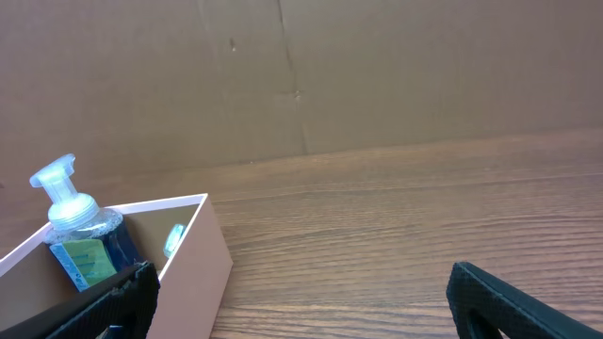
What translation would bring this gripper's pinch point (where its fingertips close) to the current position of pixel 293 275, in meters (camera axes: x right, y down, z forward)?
(-0.006, 0.087, 0.251)

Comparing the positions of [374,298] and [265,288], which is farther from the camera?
[265,288]

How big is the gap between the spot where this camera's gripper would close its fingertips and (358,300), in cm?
23.5

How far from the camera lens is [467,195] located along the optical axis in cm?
42.1

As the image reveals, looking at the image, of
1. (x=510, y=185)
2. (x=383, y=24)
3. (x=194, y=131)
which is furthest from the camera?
(x=194, y=131)

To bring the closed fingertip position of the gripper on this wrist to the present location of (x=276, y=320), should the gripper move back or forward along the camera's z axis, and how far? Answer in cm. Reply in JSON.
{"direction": "forward", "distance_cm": 20.2}

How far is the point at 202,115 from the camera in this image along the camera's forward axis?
633 mm

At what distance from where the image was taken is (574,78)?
51.9cm

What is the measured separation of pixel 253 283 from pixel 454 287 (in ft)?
0.94

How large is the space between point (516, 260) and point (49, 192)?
475 millimetres

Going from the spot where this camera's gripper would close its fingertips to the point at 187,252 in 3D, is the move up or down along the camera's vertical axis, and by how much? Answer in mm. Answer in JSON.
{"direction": "down", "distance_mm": 40}

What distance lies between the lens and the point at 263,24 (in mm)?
541

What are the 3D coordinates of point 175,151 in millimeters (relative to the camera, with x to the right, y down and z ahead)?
(-274, -38, 679)

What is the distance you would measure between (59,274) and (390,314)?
357 millimetres

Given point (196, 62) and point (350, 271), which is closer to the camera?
point (350, 271)

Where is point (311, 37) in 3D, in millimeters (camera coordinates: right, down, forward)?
(22, -233, 541)

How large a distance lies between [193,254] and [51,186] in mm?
160

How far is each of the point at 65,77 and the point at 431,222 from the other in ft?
2.44

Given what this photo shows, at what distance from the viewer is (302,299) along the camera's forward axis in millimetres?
314

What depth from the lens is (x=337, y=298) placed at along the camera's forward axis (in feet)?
1.01

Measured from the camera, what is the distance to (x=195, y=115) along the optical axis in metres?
0.63

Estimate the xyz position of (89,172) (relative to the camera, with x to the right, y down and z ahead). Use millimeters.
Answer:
(-508, 11, 735)

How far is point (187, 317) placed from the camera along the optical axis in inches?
10.08

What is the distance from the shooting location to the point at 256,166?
0.64 meters

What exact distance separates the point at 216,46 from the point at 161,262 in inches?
15.47

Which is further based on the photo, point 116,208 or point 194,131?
point 194,131

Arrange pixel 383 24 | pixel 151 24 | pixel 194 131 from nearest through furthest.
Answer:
pixel 383 24 < pixel 151 24 < pixel 194 131
